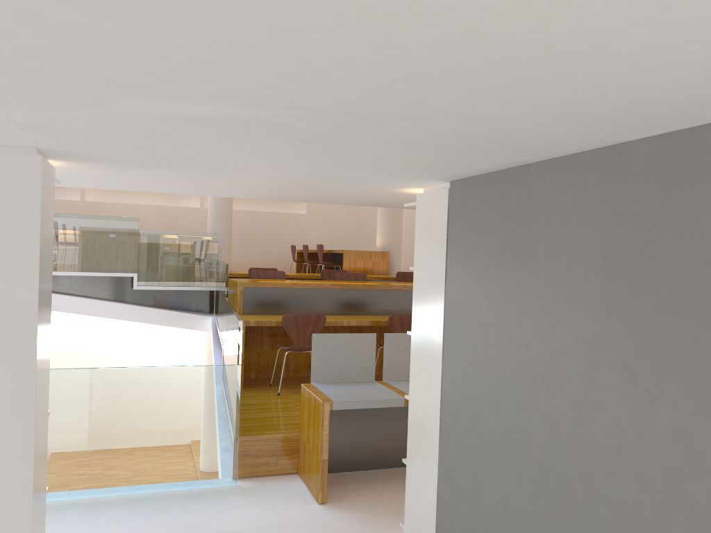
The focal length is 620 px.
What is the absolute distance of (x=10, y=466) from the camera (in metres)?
2.23

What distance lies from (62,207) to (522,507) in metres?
11.3

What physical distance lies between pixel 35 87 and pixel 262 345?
185 inches

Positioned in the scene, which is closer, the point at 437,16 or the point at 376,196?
the point at 437,16

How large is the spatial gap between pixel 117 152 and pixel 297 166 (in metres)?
0.68

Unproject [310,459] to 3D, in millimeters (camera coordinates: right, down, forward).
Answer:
(-278, 1198, 3827)

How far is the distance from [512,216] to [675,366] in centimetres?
87

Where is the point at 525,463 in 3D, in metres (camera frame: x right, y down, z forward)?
(0.59, 0.69, 2.15)

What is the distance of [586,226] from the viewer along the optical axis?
1889 mm

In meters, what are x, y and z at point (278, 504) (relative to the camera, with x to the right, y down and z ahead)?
(-0.45, 1.40, 3.62)

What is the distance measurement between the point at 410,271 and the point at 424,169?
1093 cm

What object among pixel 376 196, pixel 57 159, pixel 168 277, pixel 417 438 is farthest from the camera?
pixel 168 277

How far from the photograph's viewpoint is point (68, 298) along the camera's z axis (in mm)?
8098

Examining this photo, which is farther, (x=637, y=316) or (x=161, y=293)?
(x=161, y=293)

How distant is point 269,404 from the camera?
4868 millimetres

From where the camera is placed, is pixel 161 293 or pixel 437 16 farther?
pixel 161 293

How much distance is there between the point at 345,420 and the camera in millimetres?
4186

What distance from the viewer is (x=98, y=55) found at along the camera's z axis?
3.72 feet

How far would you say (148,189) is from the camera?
142 inches

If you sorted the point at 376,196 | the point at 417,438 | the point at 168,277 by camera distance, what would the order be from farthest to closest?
the point at 168,277 → the point at 376,196 → the point at 417,438

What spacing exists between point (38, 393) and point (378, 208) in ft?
27.3

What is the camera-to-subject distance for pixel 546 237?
2078 mm

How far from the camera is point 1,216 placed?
2.20m
